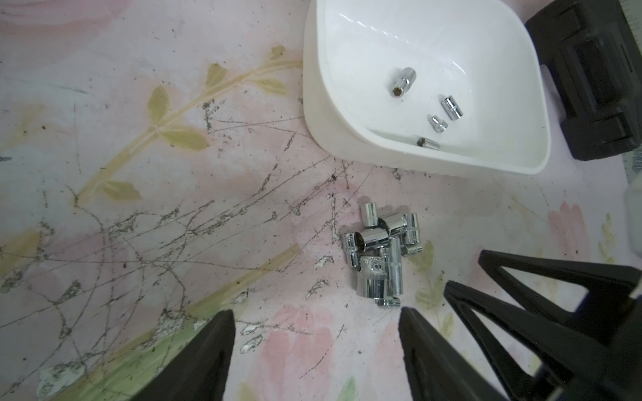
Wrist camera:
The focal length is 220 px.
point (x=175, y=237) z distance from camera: 0.14 m
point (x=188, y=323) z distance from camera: 0.14 m
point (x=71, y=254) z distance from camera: 0.12 m
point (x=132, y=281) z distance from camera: 0.13 m
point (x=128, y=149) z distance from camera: 0.14 m
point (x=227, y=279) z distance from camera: 0.15 m
